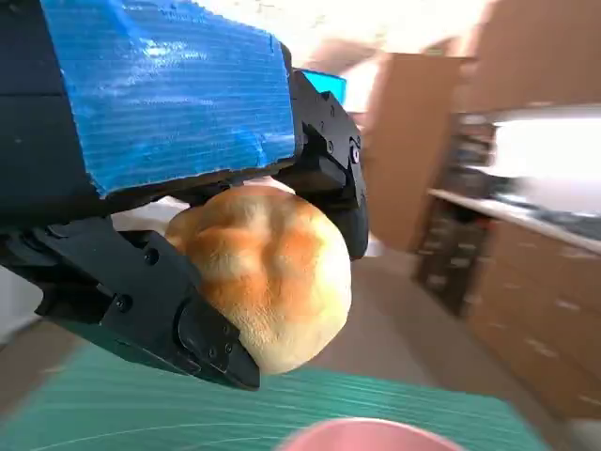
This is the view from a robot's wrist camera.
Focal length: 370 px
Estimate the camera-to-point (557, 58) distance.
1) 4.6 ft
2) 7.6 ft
2
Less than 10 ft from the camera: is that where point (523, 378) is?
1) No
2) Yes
2
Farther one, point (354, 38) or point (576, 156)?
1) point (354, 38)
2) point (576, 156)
1
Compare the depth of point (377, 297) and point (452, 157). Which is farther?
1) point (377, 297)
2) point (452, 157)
2
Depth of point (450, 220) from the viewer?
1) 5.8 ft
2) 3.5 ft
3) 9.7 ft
3
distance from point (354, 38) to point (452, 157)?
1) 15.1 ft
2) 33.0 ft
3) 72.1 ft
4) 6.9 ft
4
